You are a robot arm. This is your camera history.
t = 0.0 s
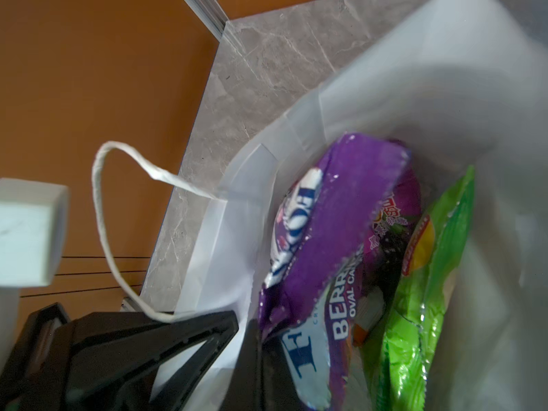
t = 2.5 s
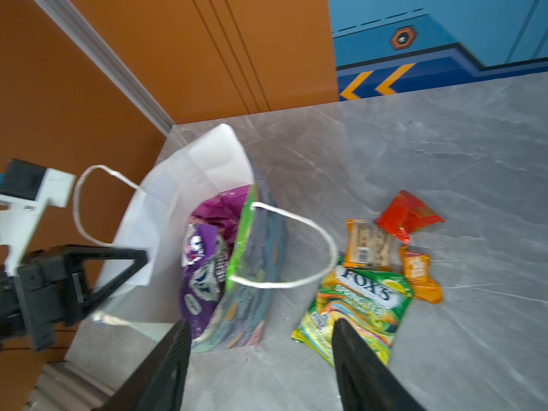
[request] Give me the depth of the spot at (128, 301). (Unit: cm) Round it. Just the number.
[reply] 26
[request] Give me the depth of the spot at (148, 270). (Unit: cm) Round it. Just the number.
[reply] 27
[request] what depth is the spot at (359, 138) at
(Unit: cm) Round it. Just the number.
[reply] 54
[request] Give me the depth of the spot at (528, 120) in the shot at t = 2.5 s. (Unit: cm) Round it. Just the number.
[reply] 44
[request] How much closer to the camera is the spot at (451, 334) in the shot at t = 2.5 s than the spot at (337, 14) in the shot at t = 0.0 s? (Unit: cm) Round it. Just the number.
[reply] 9
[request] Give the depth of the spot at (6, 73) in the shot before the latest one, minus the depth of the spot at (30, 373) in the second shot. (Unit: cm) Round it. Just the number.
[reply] -20
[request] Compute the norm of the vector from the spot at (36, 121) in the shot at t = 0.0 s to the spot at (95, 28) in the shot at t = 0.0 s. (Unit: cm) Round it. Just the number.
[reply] 19
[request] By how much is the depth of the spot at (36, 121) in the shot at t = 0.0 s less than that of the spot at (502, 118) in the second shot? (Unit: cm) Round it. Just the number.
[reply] 9
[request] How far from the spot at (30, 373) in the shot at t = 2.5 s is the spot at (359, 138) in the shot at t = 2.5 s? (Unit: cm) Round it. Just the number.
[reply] 94
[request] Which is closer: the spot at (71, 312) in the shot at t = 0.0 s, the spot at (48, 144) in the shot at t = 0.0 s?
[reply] spot at (48, 144) in the shot at t = 0.0 s
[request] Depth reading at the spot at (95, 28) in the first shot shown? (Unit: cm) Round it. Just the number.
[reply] 40
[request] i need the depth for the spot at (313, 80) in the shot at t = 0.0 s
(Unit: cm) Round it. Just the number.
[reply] 43
